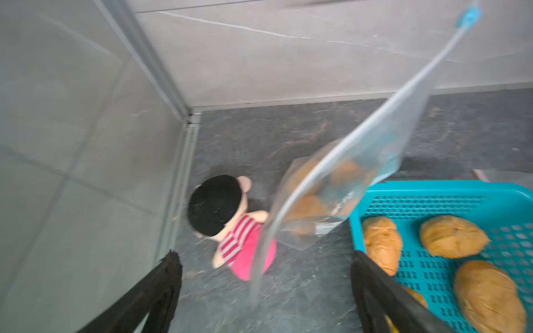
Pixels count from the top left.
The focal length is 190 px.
Operator: For the fingertips, which is closer: the teal basket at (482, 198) or the pink plush doll?
Robot: pink plush doll
